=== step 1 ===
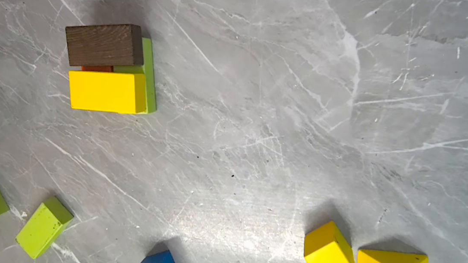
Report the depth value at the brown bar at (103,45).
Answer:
22.9 centimeters
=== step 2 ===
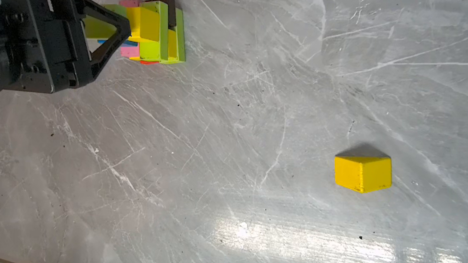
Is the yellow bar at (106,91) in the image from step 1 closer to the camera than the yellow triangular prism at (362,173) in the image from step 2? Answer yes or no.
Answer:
yes
